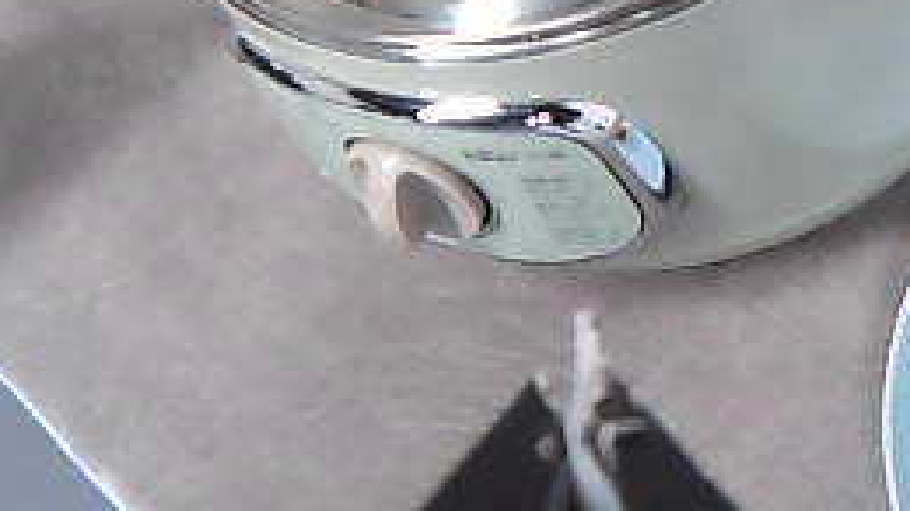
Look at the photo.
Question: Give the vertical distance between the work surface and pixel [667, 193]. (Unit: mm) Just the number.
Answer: 73

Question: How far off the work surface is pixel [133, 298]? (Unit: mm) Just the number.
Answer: 0

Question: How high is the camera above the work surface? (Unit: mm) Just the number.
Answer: 399

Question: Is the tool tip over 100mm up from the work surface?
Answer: yep

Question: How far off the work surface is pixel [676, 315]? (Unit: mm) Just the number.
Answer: 0

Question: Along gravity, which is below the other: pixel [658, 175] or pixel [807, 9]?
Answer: pixel [658, 175]

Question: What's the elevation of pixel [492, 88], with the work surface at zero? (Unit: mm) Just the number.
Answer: 121

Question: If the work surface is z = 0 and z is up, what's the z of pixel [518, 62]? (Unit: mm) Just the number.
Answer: 128

